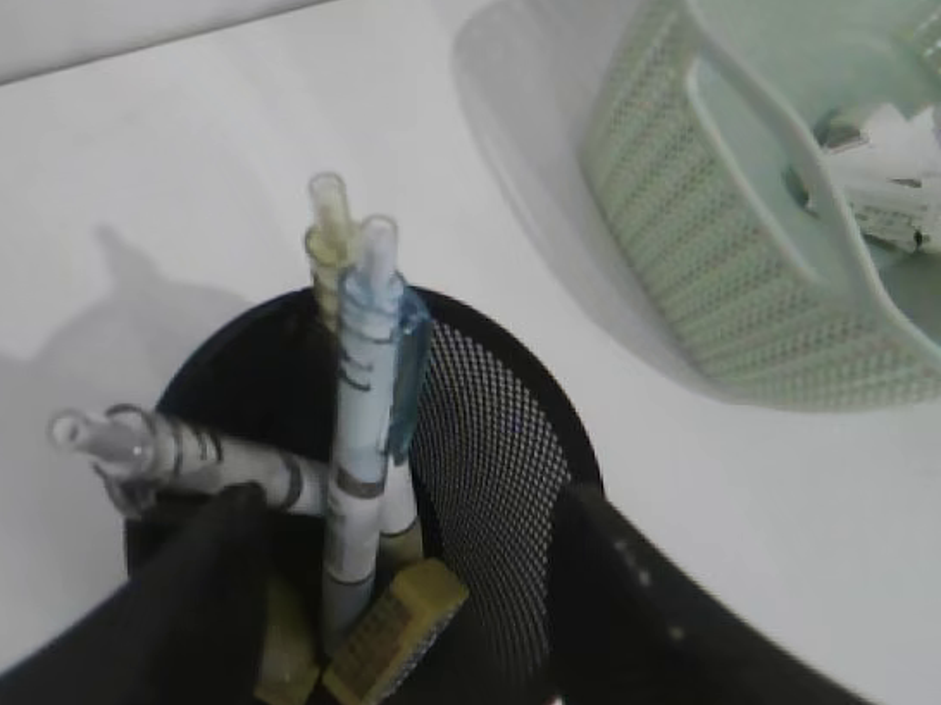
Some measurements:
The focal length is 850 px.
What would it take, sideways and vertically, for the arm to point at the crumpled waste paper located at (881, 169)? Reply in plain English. Getting the TCP in line with the crumpled waste paper located at (881, 169) takes 17.2 cm right and 1.6 cm up.
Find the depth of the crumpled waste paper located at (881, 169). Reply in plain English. Relative to the camera, the crumpled waste paper located at (881, 169) sits at a depth of 30.6 cm.
